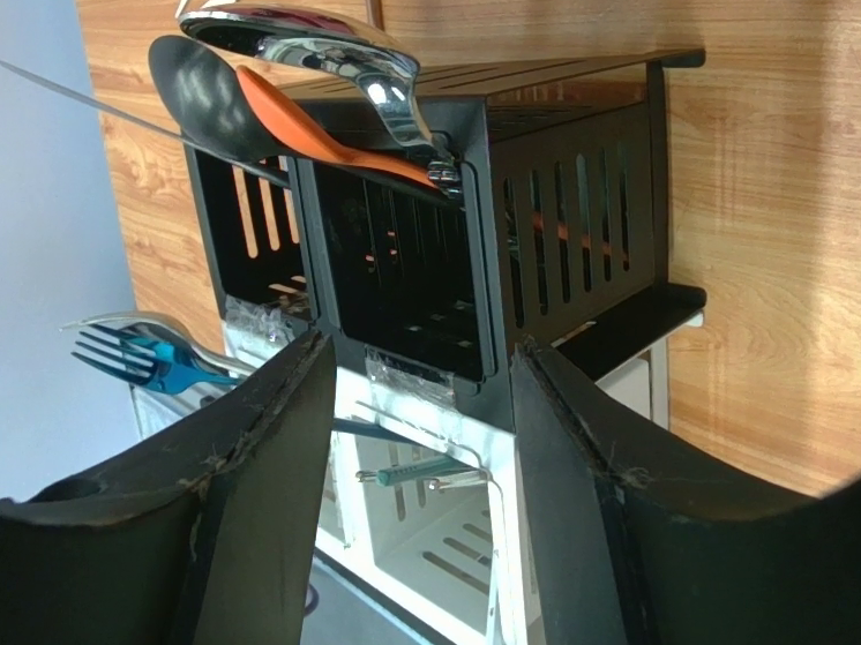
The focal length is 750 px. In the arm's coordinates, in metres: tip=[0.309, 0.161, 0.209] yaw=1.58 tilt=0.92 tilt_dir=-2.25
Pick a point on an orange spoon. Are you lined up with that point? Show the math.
Orange spoon: pixel (290, 126)
Going straight down, the gripper lands at: (798, 172)
Gap right in the image ≈ -0.096 m
Gap up in the image ≈ 0.027 m
Image right, in the arm's axes = (cos(yaw), sin(yaw)) = (cos(1.58), sin(1.58)) = (-0.009, 1.000)
Image up, in the arm's axes = (-sin(yaw), cos(yaw)) = (-1.000, -0.009)
Move = gap right · image right + gap up · image up = -0.096 · (-0.009, 1.000) + 0.027 · (-1.000, -0.009) = (-0.026, -0.096) m
Target = tip + move = (0.309, 0.161) + (-0.026, -0.096) = (0.283, 0.065) m
Distance to move = √((-0.026)² + (-0.096)²) = 0.099 m
Lined up (within 0.02 m)? 0.099 ≥ 0.02, so no
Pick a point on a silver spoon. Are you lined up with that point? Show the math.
Silver spoon: pixel (300, 36)
Going straight down, the gripper lands at: (798, 172)
Gap right in the image ≈ -0.034 m
Gap up in the image ≈ 0.057 m
Image right, in the arm's axes = (cos(yaw), sin(yaw)) = (cos(1.58), sin(1.58)) = (-0.009, 1.000)
Image up, in the arm's axes = (-sin(yaw), cos(yaw)) = (-1.000, -0.009)
Move = gap right · image right + gap up · image up = -0.034 · (-0.009, 1.000) + 0.057 · (-1.000, -0.009) = (-0.057, -0.035) m
Target = tip + move = (0.309, 0.161) + (-0.057, -0.035) = (0.252, 0.126) m
Distance to move = √((-0.057)² + (-0.035)²) = 0.067 m
Lined up (within 0.02 m)? 0.067 ≥ 0.02, so no
